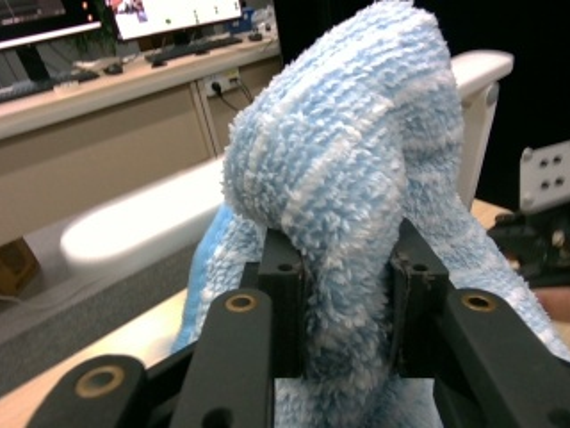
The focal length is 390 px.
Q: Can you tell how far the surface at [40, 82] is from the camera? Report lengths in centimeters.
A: 161.4 cm, roughly.
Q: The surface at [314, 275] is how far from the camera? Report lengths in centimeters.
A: Looks like 8.6 cm.
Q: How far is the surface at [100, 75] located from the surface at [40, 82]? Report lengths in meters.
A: My estimate is 0.256 m.
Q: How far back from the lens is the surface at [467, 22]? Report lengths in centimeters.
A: Its depth is about 110.5 cm.
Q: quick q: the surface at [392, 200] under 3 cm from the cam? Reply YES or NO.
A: NO
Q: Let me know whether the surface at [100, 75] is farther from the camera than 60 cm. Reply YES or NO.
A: YES
